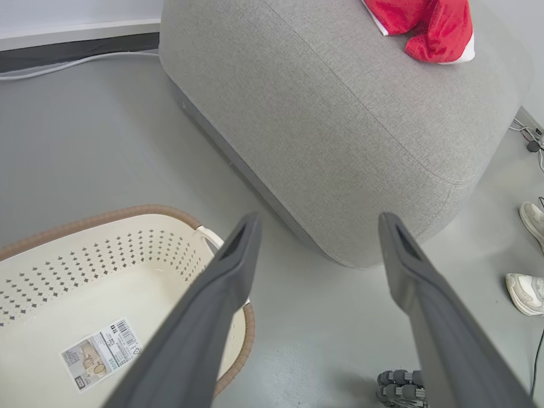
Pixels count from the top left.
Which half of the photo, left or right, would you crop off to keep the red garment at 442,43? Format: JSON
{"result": "left"}
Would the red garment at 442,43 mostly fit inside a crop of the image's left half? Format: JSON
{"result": "no"}
